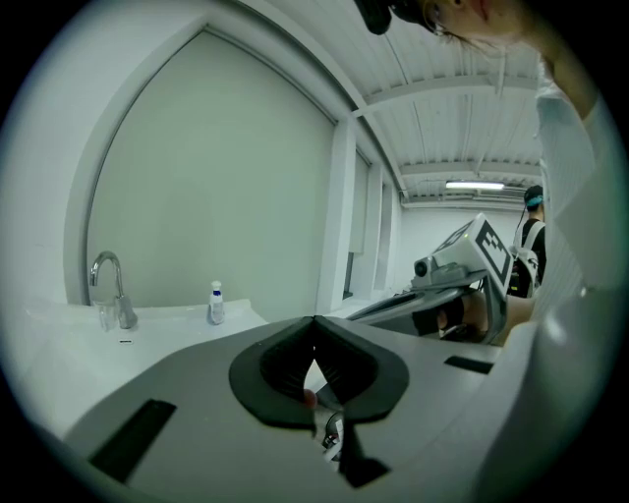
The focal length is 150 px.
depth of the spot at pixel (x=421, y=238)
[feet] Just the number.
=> 9.7
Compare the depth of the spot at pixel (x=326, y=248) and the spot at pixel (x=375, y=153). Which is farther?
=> spot at pixel (x=375, y=153)
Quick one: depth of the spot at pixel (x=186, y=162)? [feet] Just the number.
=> 1.6
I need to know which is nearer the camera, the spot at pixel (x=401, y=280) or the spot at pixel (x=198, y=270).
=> spot at pixel (x=198, y=270)
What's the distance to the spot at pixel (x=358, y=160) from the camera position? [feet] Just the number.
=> 5.5
